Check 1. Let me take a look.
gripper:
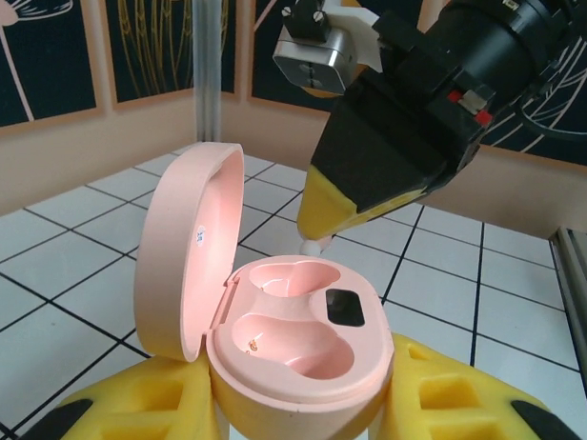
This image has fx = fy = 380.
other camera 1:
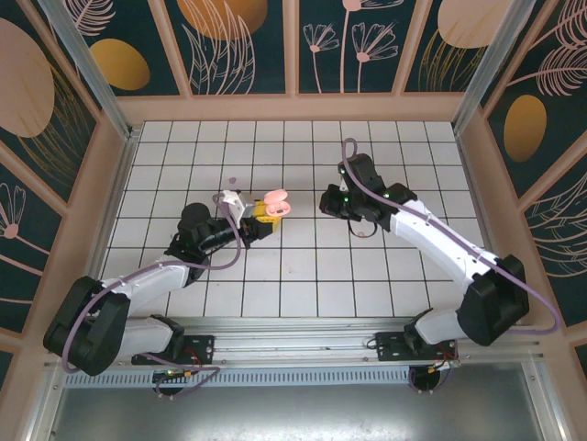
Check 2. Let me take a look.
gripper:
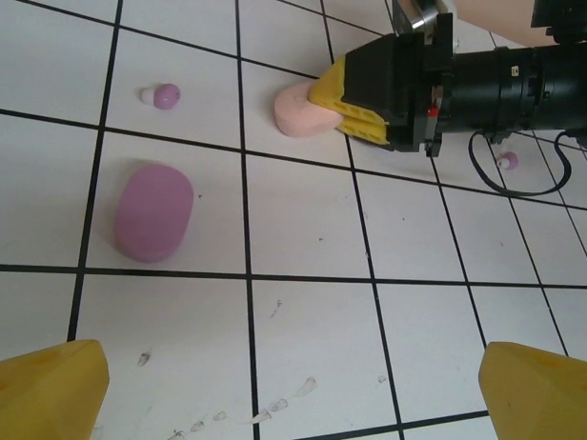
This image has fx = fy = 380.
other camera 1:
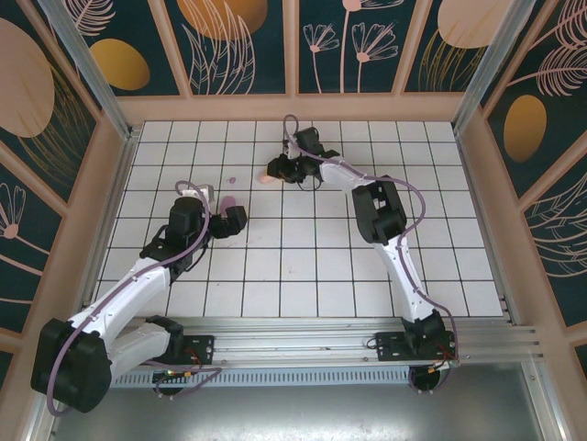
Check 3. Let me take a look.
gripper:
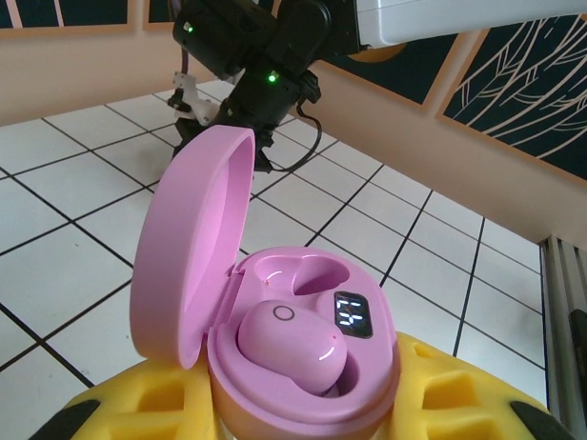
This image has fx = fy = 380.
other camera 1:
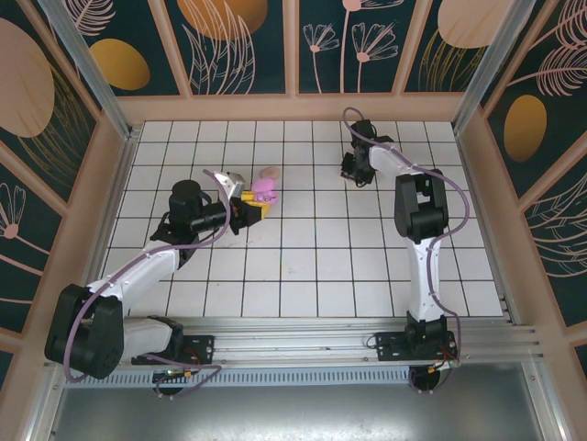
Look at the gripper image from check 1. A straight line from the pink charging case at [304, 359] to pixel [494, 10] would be 0.176 m long.
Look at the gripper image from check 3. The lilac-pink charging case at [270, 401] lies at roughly 0.061 m from the camera.
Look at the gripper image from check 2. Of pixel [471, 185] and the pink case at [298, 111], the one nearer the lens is the pink case at [298, 111].
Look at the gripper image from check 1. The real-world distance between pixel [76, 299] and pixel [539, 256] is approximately 0.620 m.
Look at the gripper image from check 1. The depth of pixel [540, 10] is 0.167 m.
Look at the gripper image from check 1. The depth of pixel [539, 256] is 0.563 m.
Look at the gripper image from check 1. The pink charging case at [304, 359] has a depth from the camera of 0.080 m.
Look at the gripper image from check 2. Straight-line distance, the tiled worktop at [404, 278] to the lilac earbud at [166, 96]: 0.230 m.
